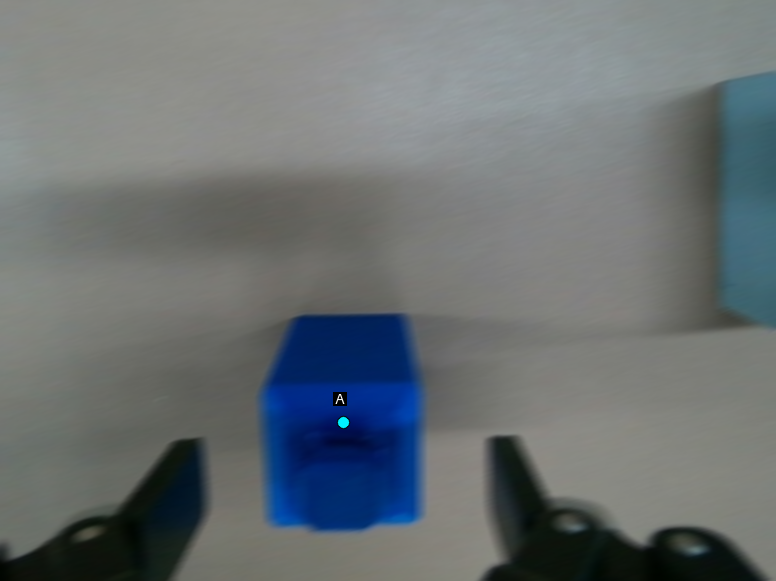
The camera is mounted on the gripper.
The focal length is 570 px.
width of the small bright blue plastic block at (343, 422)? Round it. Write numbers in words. two inches
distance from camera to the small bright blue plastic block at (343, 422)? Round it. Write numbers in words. six inches
